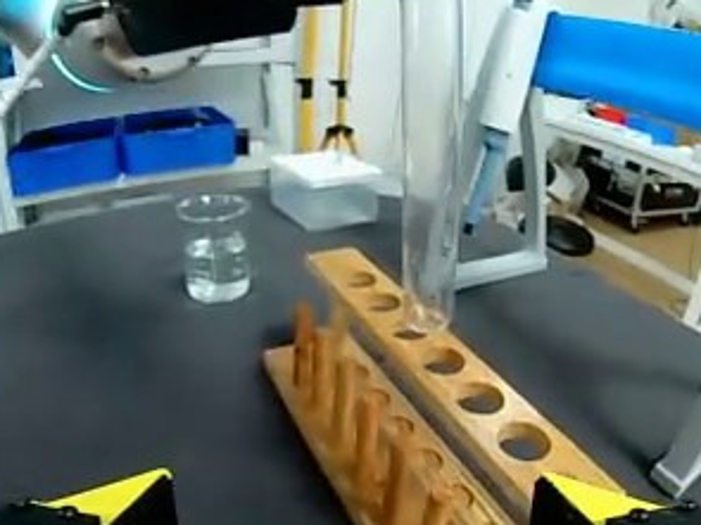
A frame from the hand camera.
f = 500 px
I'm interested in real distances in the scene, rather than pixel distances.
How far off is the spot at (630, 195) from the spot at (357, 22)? 81.3 inches
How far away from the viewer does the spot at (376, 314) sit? 10.5 inches
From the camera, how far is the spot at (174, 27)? 7.5 inches
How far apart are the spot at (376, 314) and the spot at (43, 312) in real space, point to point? 13.4 inches
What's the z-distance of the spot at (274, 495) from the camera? 9.9 inches
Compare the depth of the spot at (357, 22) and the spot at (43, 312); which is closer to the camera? the spot at (43, 312)
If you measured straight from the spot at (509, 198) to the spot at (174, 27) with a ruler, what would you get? 98.3 inches
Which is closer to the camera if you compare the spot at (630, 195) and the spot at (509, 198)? the spot at (509, 198)
